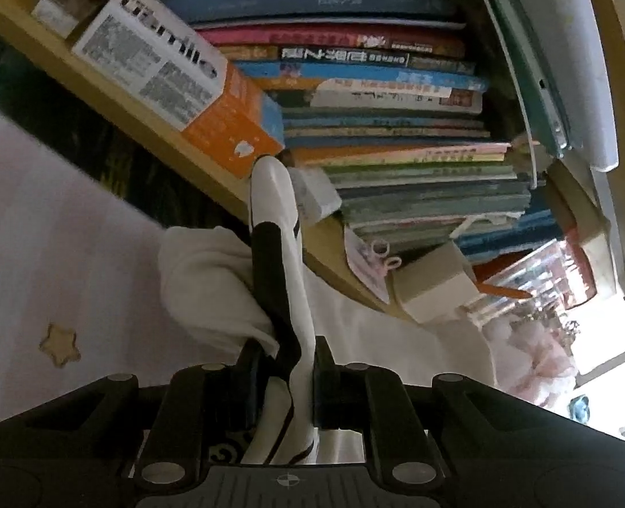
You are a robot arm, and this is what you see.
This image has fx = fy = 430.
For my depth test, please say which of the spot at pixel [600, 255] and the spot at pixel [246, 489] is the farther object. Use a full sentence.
From the camera's viewpoint, the farther of the spot at pixel [600, 255] and the spot at pixel [246, 489] is the spot at pixel [600, 255].
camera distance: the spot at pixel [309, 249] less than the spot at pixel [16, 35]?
no
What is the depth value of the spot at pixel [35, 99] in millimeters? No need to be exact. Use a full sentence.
The range from the camera to the spot at pixel [35, 99] is 250 mm.
